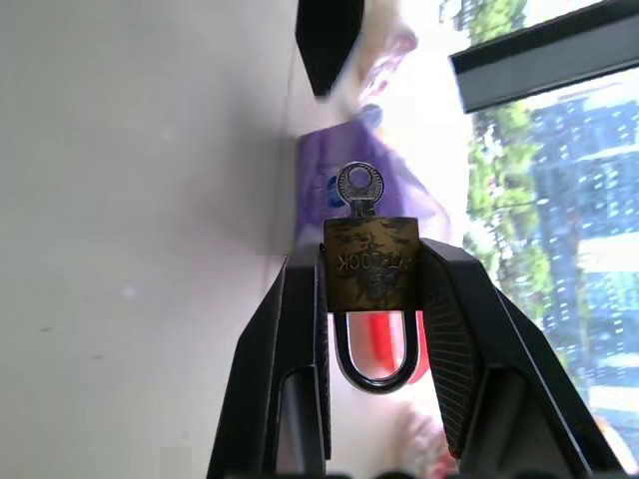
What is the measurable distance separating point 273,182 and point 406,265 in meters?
0.21

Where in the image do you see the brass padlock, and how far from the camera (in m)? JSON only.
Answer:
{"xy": [369, 261], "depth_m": 0.095}

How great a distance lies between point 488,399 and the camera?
0.201 ft

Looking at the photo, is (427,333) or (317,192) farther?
(317,192)

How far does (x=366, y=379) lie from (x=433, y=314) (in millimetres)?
26

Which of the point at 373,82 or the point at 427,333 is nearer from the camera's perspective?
the point at 427,333

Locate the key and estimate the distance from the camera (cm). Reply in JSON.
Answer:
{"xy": [359, 191], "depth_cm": 10.7}

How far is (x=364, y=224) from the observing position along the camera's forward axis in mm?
97

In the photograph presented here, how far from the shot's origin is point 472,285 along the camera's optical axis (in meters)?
0.07

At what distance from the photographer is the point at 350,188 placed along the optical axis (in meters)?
0.11

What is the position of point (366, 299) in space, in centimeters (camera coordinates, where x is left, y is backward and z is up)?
(-1.2, -9.4, -1.4)

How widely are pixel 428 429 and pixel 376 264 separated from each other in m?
0.38

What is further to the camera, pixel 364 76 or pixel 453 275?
pixel 364 76

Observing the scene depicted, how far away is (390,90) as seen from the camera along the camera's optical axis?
0.42 m

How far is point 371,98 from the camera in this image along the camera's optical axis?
39.2cm

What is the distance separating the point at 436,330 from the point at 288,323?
0.03m

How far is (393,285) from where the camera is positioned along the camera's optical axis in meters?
0.09

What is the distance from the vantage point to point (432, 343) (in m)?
0.09

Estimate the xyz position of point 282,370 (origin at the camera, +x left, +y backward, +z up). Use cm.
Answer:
(0.5, -6.0, -2.0)
